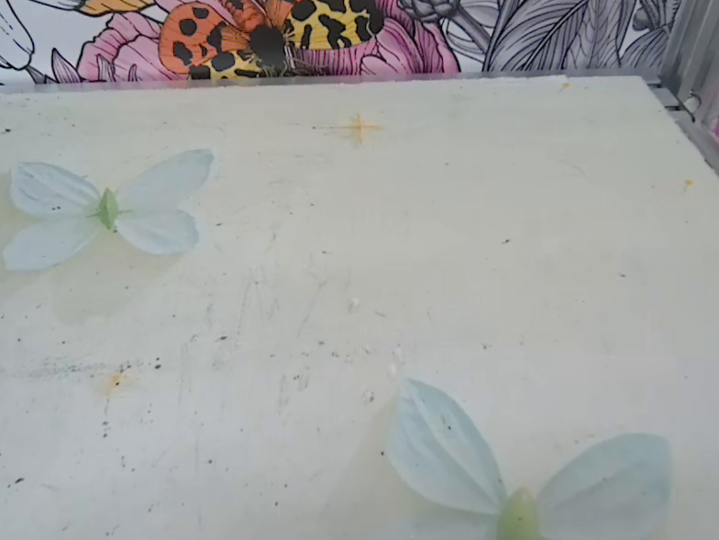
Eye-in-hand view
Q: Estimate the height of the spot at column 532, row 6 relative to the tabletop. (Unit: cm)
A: approximately 1.9cm
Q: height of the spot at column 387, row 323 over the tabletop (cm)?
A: approximately 0.0cm
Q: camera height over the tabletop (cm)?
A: approximately 20.7cm
